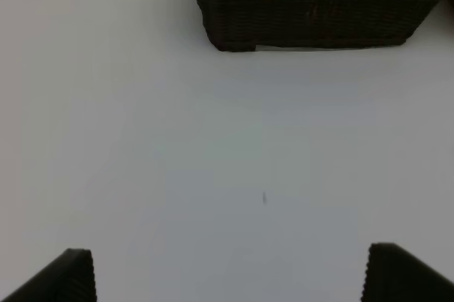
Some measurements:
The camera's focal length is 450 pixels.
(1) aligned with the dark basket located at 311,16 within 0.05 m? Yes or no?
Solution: no
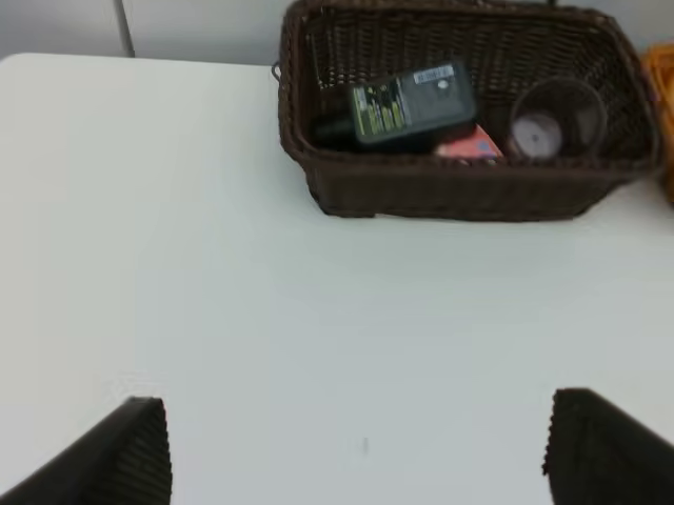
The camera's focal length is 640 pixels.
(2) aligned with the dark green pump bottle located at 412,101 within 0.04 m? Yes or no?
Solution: no
